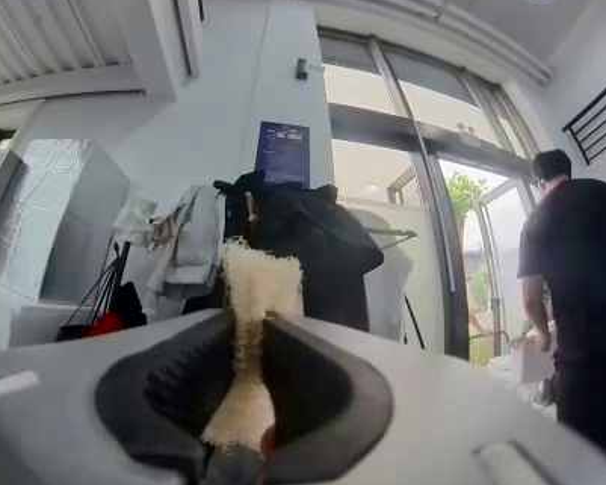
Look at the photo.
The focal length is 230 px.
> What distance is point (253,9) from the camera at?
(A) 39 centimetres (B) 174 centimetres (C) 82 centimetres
B
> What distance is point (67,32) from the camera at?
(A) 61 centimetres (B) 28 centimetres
A
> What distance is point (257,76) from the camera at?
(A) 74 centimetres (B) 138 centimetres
B
